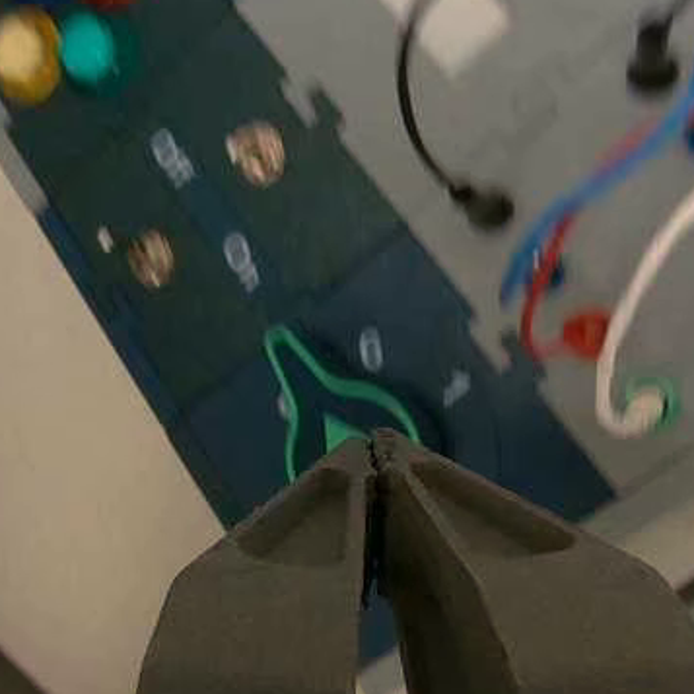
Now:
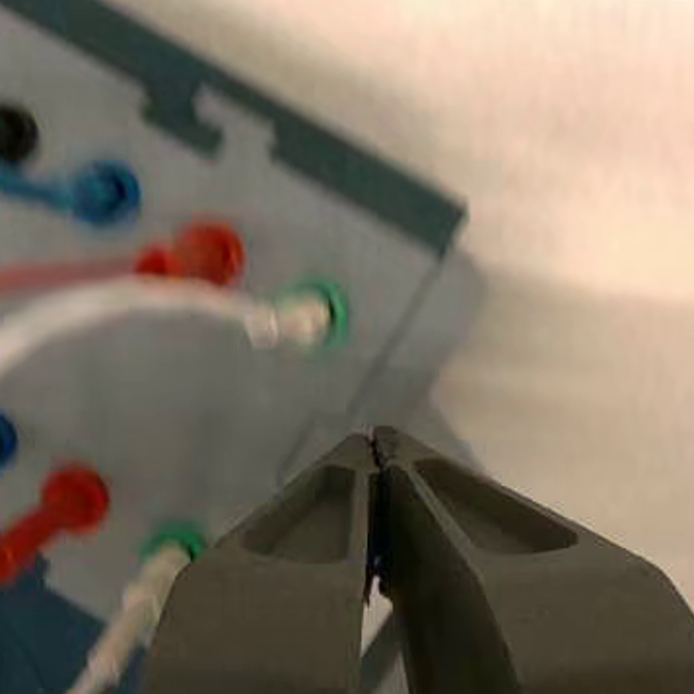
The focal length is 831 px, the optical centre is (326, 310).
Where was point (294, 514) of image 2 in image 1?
on the gripper
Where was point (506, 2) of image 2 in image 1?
out of view
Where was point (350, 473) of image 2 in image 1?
on the gripper
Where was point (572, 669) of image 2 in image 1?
on the gripper
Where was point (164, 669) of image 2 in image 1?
on the gripper
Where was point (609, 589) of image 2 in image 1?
on the gripper
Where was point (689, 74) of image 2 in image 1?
out of view
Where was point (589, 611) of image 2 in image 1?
on the gripper
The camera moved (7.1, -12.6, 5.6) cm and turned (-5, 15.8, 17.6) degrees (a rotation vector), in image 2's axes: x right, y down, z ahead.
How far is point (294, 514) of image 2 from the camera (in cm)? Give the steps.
In image 1: it moves with the camera, so can't triangulate
Depth by eye ≈ 10.0 cm
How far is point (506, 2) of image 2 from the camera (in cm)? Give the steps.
In image 1: out of view, so can't triangulate
Depth by eye ≈ 22.3 cm
